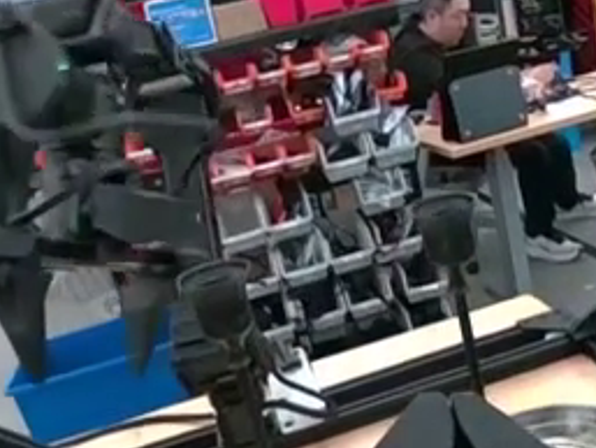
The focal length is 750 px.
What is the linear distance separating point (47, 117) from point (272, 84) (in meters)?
1.858

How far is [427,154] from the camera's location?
8.090 feet

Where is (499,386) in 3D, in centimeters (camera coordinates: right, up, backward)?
(20.9, -16.8, -75.1)

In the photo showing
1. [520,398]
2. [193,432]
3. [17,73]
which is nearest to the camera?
[17,73]

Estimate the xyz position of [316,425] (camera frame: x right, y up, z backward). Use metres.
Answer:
(0.019, -0.205, -0.750)

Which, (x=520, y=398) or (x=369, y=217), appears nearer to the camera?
(x=520, y=398)

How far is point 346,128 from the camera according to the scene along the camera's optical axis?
2317 mm

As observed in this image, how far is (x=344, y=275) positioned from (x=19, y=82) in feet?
6.646

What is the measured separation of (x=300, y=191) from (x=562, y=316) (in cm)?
161.9

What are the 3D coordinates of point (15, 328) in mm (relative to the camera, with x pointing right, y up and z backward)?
(-181, -68, -498)

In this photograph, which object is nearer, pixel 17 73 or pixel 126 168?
pixel 17 73

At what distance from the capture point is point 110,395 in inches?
89.82

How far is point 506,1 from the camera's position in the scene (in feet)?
14.681

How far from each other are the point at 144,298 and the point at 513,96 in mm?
1938

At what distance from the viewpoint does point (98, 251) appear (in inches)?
20.91

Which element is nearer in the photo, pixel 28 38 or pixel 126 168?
pixel 28 38

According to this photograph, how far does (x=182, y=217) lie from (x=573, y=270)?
9.111ft

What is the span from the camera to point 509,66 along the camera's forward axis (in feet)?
7.442

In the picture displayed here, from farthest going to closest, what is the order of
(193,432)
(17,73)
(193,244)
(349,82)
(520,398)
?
(349,82), (193,432), (520,398), (193,244), (17,73)

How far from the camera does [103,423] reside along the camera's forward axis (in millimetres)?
2296

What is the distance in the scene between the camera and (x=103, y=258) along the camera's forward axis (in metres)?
0.533

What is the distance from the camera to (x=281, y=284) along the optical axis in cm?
241.4

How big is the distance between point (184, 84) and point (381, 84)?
1694 millimetres
